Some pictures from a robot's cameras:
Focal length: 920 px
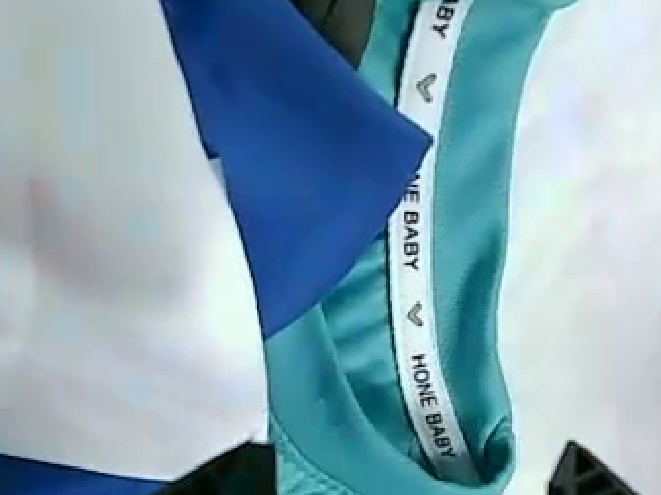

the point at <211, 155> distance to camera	6.2 in
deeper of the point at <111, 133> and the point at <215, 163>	the point at <215, 163>
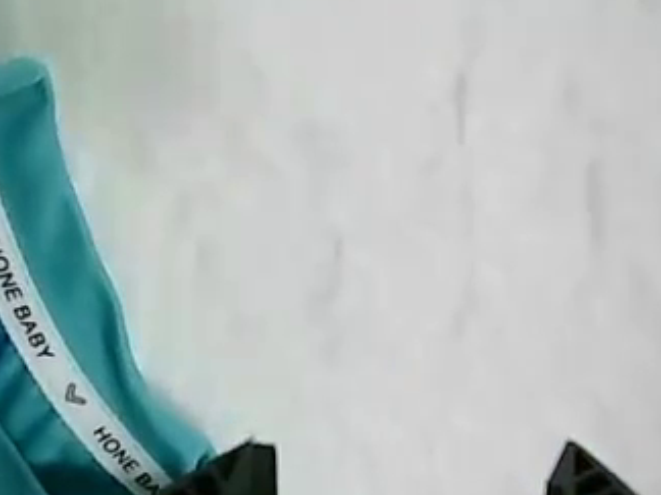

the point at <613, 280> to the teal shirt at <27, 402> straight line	5.3 in
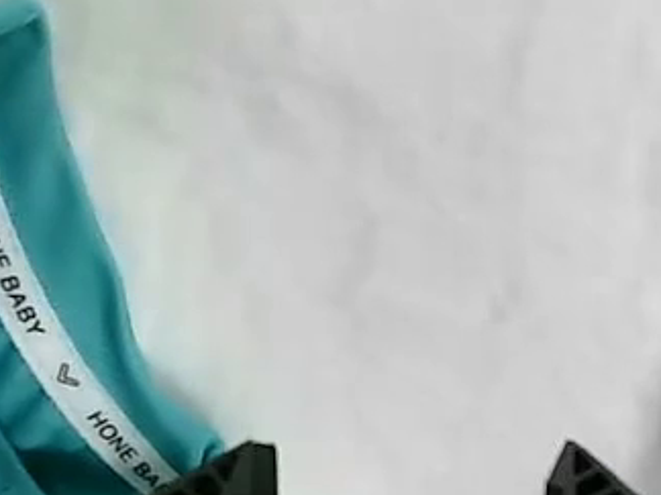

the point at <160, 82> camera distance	6.9 in
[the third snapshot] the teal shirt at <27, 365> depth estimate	7.3 in
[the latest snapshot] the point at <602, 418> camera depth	7.8 in
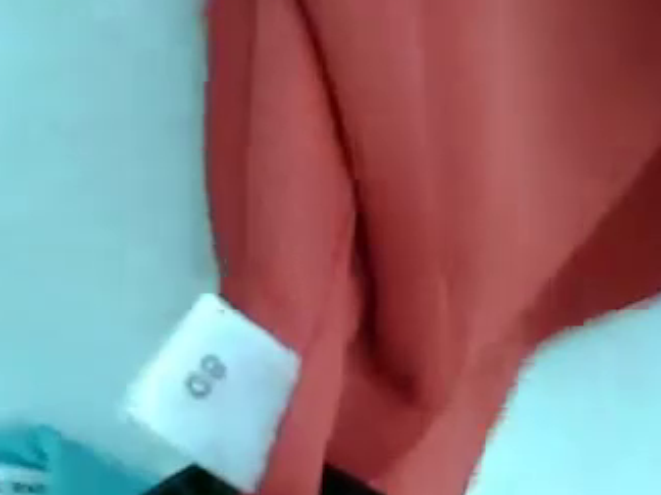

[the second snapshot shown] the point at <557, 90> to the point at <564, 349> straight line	2.3 in
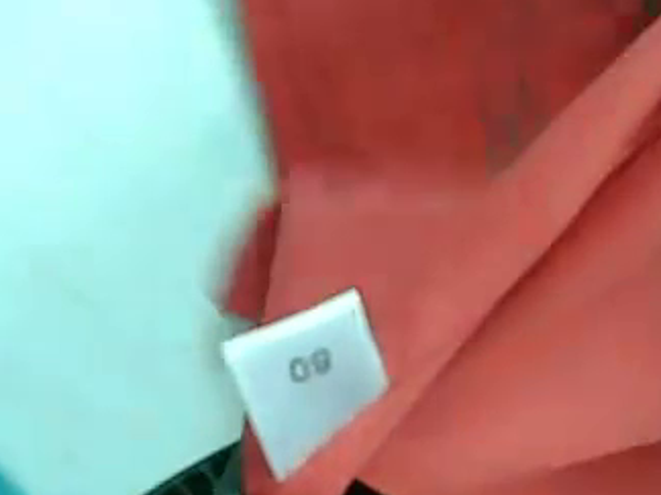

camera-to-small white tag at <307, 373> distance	4.9 in
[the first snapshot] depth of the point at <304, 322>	8.0 in
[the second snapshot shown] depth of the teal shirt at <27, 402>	8.2 in
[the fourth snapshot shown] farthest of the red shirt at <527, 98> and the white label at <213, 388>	the red shirt
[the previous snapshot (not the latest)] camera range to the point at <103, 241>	8.5 in
